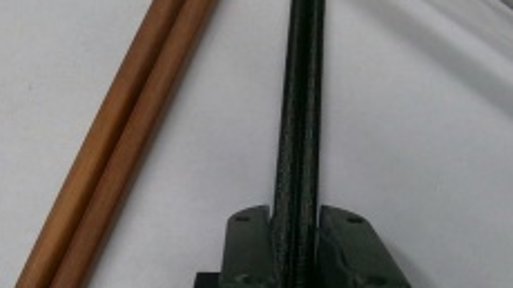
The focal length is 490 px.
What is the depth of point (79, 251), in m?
0.111
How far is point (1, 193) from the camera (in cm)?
11.9
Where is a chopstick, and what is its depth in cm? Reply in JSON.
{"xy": [65, 251], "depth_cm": 11.2}
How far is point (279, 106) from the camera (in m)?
0.121
